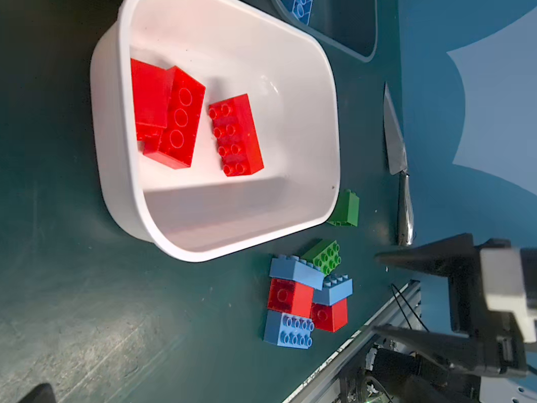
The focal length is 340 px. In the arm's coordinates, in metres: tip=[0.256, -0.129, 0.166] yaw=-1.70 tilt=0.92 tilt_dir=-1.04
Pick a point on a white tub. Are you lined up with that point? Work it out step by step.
White tub: pixel (203, 213)
Spot straight below the gripper: (34, 300)
Error right in the picture ~ 0.131 m
Error up in the picture ~ 0.047 m
Picture right, in the arm's axes = (cos(yaw), sin(yaw)) = (cos(-1.70), sin(-1.70)) = (-0.129, -0.992)
Picture up, in the arm's axes = (-sin(yaw), cos(yaw)) = (0.992, -0.129)
Move = error right * picture right + error up * picture up = 0.131 * (-0.129, -0.992) + 0.047 * (0.992, -0.129) = (0.030, -0.136) m
Goal = tip + move = (0.256, -0.129) + (0.030, -0.136) = (0.286, -0.265) m
Length of the move = sqrt(0.030**2 + (-0.136)**2) = 0.139 m
Lined up (within 0.02 m)? 0.139 >= 0.02, so no
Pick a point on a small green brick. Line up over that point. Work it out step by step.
Small green brick: pixel (344, 213)
Spot straight below the gripper: (34, 300)
Error right in the picture ~ 0.361 m
Error up in the picture ~ 0.047 m
Picture right, in the arm's axes = (cos(yaw), sin(yaw)) = (cos(-1.70), sin(-1.70)) = (-0.129, -0.992)
Picture up, in the arm's axes = (-sin(yaw), cos(yaw)) = (0.992, -0.129)
Move = error right * picture right + error up * picture up = 0.361 * (-0.129, -0.992) + 0.047 * (0.992, -0.129) = (0.000, -0.364) m
Goal = tip + move = (0.256, -0.129) + (0.000, -0.364) = (0.256, -0.493) m
Length of the move = sqrt(0.000**2 + (-0.364)**2) = 0.364 m
Lined up already (within 0.02 m)? 0.364 >= 0.02, so no
